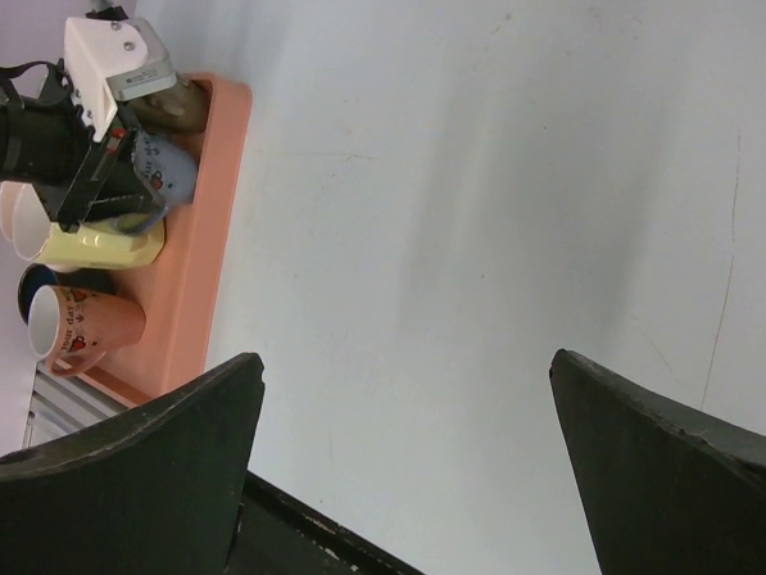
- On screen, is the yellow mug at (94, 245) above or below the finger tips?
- above
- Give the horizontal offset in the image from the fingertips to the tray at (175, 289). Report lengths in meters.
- 0.242 meters left
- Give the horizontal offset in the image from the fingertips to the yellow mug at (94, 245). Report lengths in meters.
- 0.279 meters left
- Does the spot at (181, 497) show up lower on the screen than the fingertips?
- yes
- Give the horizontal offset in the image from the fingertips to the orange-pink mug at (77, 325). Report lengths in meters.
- 0.314 meters left
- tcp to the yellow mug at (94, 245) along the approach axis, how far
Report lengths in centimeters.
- approx. 23.9 centimeters
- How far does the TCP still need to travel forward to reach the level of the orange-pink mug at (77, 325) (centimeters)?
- approx. 20.2 centimeters
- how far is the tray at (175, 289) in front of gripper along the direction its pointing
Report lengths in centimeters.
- approx. 25.9 centimeters
